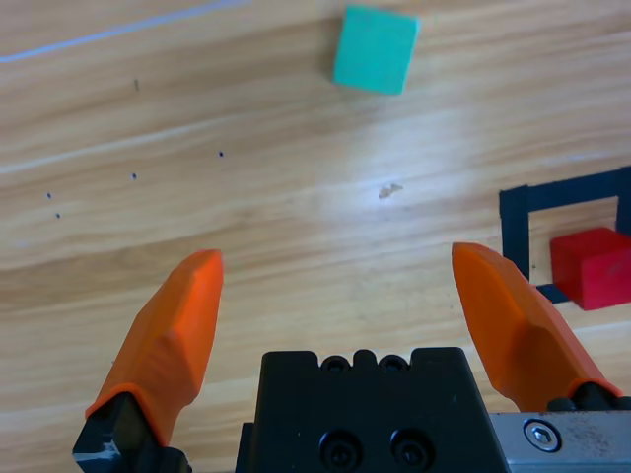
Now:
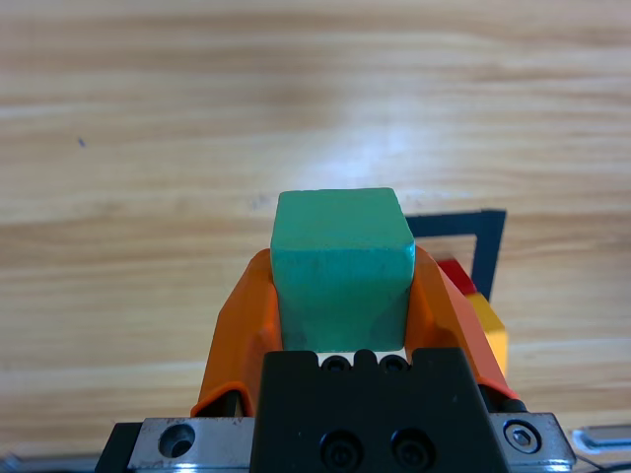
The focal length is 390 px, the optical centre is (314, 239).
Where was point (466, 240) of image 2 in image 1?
[607, 203]
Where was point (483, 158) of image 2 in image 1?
[619, 112]
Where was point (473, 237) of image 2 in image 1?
[615, 199]
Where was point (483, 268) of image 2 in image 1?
[628, 232]
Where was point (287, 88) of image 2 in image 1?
[413, 72]
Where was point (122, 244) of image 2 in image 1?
[257, 250]
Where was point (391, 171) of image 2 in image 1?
[521, 141]
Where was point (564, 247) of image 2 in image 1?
out of view
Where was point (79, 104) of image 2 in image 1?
[219, 119]
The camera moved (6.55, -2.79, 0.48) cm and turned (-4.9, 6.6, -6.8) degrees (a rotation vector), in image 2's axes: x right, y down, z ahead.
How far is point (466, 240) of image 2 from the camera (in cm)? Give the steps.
Same point in image 1: (607, 203)
Lens distortion: small
With the camera's turn undone = (607, 203) rotated by (4.9, -6.6, 6.8) degrees = (548, 203)
Parallax in x = 548 - 466 = 82 px
Pixels from centre = 548 - 314 = 234 px
Depth = (focal length * move right - pixels from centre * move ahead) / parallax = (390 * 6.55 - 234 * 0.48) / 82 = (2554.5 - 112.32) / 82 = 2442.18 / 82 = 29.8 cm
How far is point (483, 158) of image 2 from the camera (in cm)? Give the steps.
Same point in image 1: (619, 112)
Lens distortion: small
With the camera's turn undone = (619, 112) rotated by (4.9, -6.6, 6.8) degrees = (573, 119)
Parallax in x = 573 - 483 = 90 px
Pixels from centre = 573 - 314 = 259 px
Depth = (focal length * move right - pixels from centre * move ahead) / parallax = (390 * 6.55 - 259 * 0.48) / 90 = (2554.5 - 124.32) / 90 = 2430.18 / 90 = 27.0 cm
